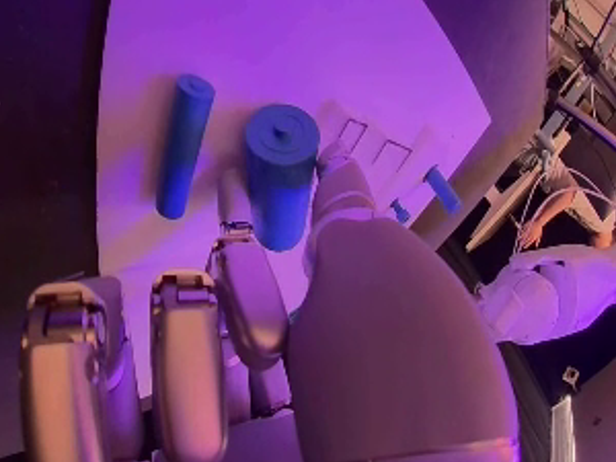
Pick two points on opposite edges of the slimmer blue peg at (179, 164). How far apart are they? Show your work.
True span ~ 5.4 cm
Edge pixels: (168, 218), (198, 76)
Span in the image = sqrt((198 - 168)**2 + (218 - 76)**2) = 145 px
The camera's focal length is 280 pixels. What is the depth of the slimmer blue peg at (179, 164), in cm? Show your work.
Distance = focal length * true span / span in the image = 280 * 5.4 / 145 = 10.4 cm
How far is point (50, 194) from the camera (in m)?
0.090
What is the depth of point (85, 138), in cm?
8.6
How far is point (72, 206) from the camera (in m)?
0.100
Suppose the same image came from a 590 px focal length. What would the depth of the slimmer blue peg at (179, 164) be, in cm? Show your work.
Distance = focal length * true span / span in the image = 590 * 5.4 / 145 = 22.0 cm
